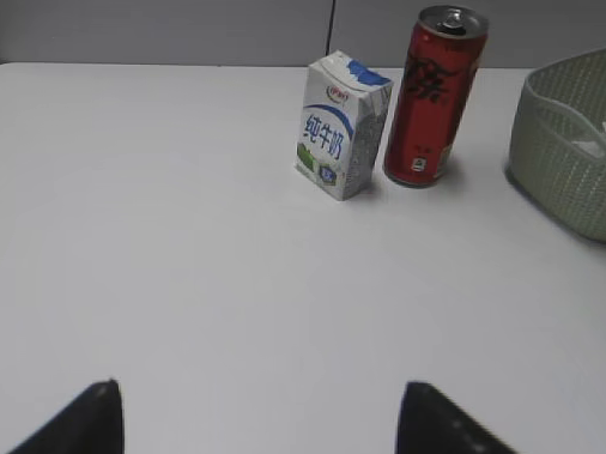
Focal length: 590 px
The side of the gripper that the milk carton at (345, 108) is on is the right.
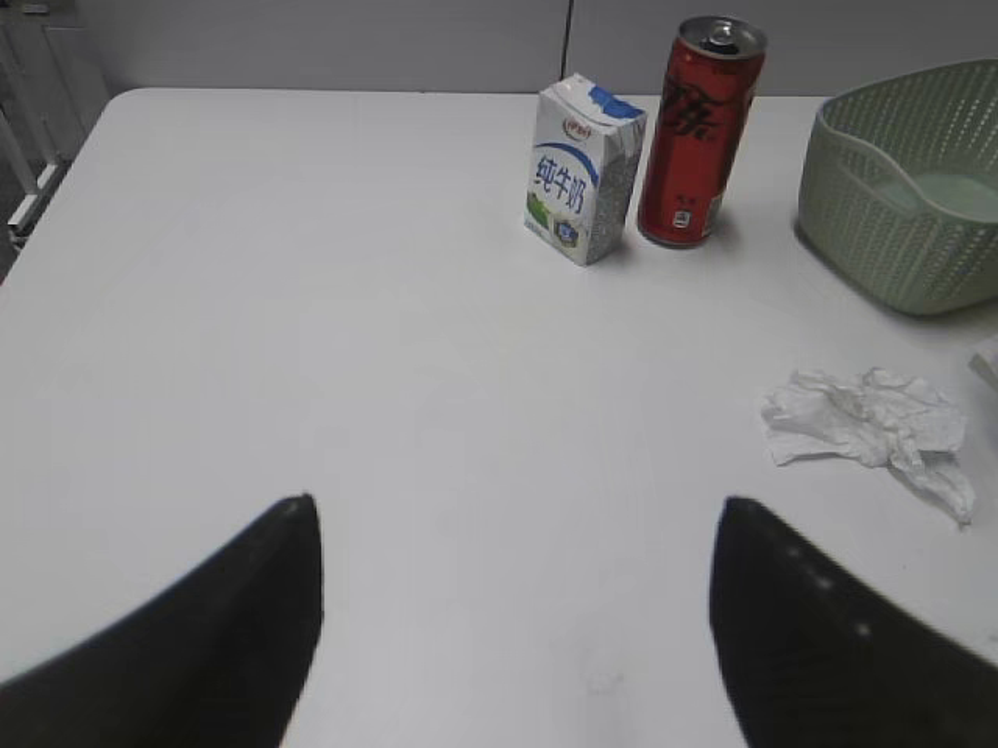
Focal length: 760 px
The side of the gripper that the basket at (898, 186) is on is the right.
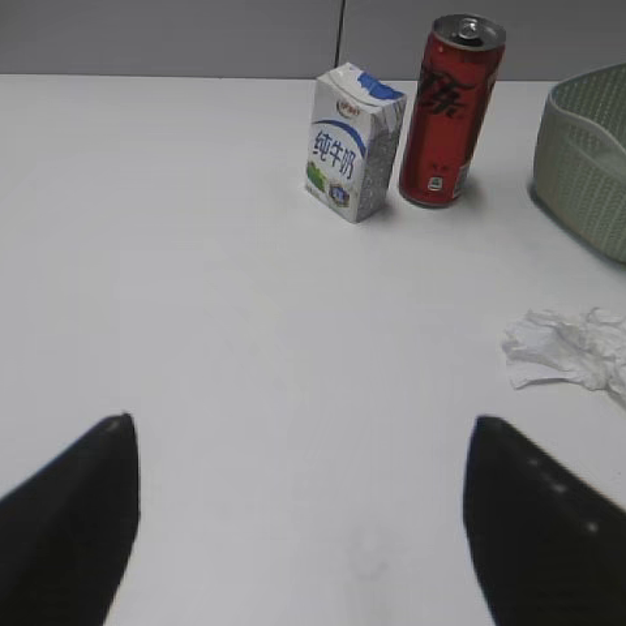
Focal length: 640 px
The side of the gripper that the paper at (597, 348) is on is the right.
